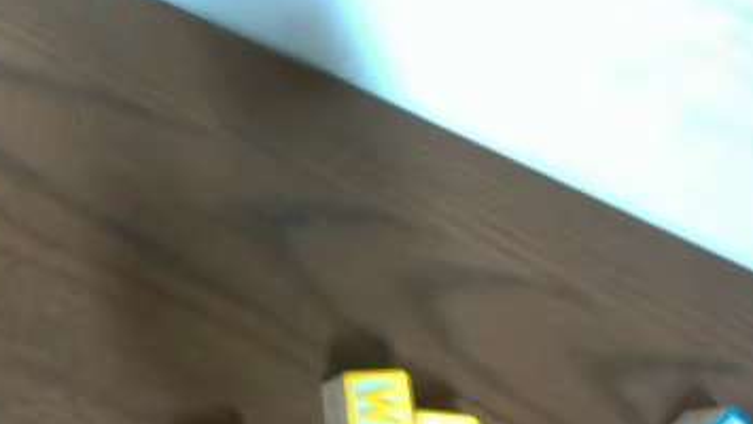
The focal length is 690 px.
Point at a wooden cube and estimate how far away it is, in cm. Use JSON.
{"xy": [368, 395], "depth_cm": 29.4}
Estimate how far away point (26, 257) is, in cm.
30.3
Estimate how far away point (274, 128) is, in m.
0.360
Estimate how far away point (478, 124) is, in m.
0.397
